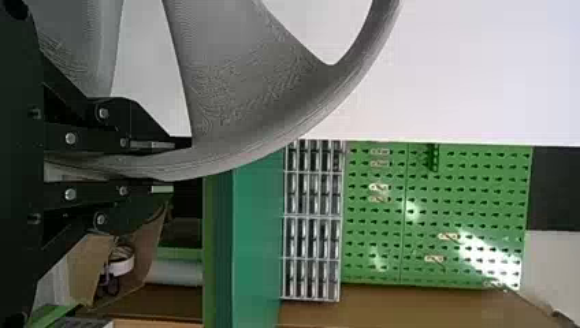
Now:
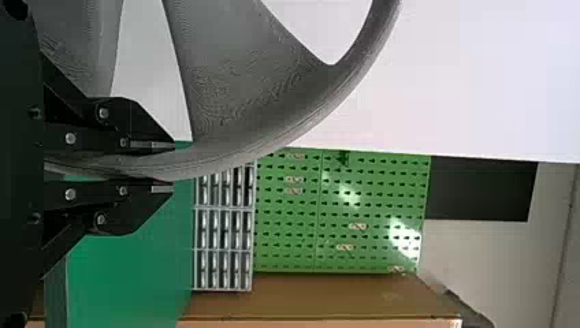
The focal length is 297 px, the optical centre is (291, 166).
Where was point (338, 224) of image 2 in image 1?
[426, 234]
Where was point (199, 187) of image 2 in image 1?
[287, 196]
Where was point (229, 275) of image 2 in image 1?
[317, 285]
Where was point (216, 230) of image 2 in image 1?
[305, 238]
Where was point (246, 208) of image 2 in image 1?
[335, 216]
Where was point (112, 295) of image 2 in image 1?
[249, 298]
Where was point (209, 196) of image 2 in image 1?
[298, 204]
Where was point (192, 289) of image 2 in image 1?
[280, 297]
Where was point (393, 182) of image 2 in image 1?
[487, 187]
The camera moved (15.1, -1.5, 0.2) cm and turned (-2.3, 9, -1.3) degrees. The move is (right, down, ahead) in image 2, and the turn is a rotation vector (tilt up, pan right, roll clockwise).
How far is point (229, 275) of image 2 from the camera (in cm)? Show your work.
Same point in image 1: (317, 285)
Lens distortion: small
With the camera's turn undone = (317, 285) rotated by (2.3, -9, 1.3) degrees = (268, 271)
Parallax in x = 268 - 229 = 39 px
Pixels from centre = 268 - 291 = -23 px
Depth = (focal length × move right - pixels from centre × move ahead) / parallax = (297 × 15.1 - (-23) × 0.2) / 39 = (4484.7 - (-4.6)) / 39 = 4489.3 / 39 = 115.1 cm
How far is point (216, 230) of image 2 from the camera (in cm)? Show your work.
Same point in image 1: (305, 238)
Lens distortion: small
With the camera's turn undone = (305, 238) rotated by (2.3, -9, 1.3) degrees = (257, 226)
Parallax in x = 257 - 216 = 41 px
Pixels from centre = 257 - 291 = -34 px
Depth = (focal length × move right - pixels from centre × move ahead) / parallax = (297 × 15.1 - (-34) × 0.2) / 41 = (4484.7 - (-6.8)) / 41 = 4491.5 / 41 = 109.5 cm
